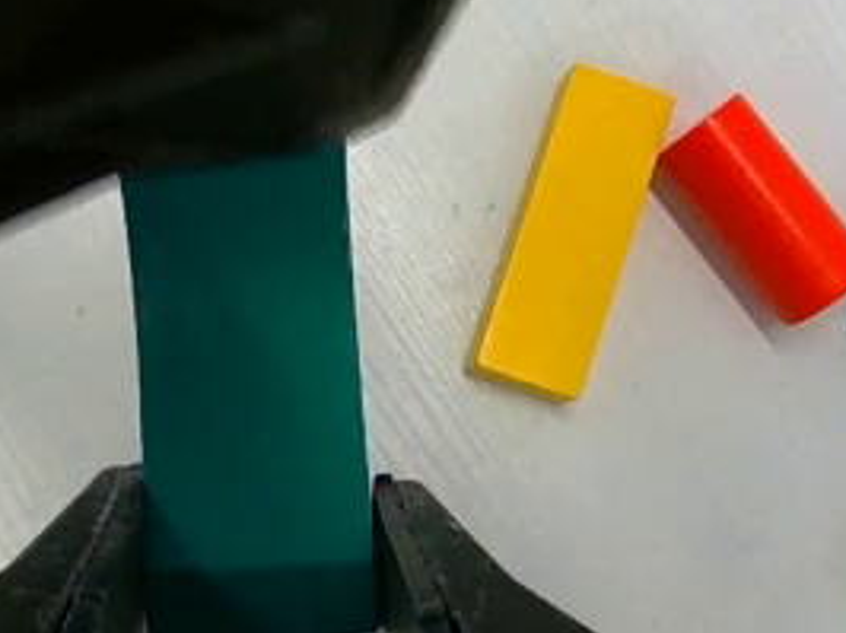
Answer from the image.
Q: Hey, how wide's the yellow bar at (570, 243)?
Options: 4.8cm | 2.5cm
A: 2.5cm
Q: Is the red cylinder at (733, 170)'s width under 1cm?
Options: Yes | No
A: No
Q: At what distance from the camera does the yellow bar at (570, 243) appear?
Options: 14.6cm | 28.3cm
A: 28.3cm
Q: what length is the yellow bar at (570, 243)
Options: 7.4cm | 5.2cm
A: 7.4cm
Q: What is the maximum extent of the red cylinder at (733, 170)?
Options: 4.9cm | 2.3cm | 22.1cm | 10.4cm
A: 4.9cm
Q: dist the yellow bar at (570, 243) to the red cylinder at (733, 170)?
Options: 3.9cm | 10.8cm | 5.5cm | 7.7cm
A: 3.9cm
